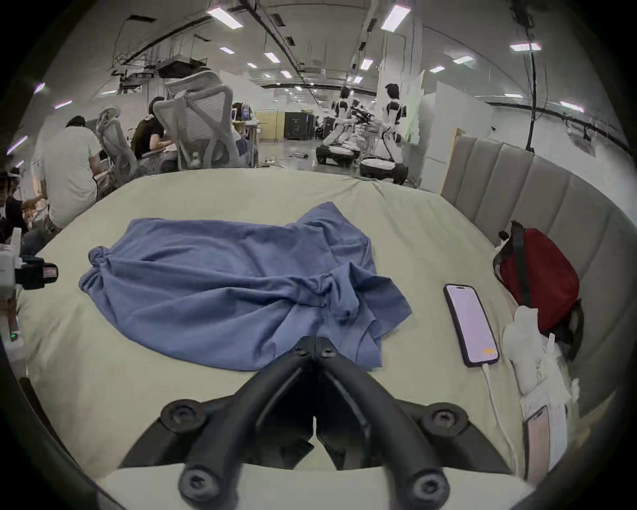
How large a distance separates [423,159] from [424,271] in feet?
9.172

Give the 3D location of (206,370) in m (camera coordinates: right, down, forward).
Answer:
(-0.125, 0.128, 0.162)

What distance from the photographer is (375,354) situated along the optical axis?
0.629 ft

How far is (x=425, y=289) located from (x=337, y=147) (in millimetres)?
3502

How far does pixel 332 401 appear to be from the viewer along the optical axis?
67 millimetres

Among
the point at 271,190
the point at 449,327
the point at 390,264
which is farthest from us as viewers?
the point at 271,190

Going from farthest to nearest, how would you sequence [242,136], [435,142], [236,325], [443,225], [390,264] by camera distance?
[435,142] → [242,136] → [443,225] → [390,264] → [236,325]

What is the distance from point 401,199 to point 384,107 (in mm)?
2309

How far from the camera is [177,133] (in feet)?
2.476

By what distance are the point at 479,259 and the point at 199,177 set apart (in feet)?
3.660

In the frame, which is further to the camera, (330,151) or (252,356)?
(330,151)

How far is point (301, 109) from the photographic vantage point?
5321 mm

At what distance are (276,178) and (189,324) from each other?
0.659 m

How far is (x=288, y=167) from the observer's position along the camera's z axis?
9.490 feet

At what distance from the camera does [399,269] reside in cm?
32.9

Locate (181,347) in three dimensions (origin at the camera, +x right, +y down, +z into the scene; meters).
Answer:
(-0.162, 0.109, 0.168)

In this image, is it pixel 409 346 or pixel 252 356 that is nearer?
pixel 252 356

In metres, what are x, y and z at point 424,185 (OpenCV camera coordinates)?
(1.606, -1.061, 2.447)

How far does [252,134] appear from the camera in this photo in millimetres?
1108

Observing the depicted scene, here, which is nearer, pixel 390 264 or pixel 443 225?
pixel 390 264

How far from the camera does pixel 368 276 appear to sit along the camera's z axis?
0.879 ft

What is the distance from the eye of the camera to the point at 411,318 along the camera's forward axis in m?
0.246

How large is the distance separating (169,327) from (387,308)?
0.973 ft
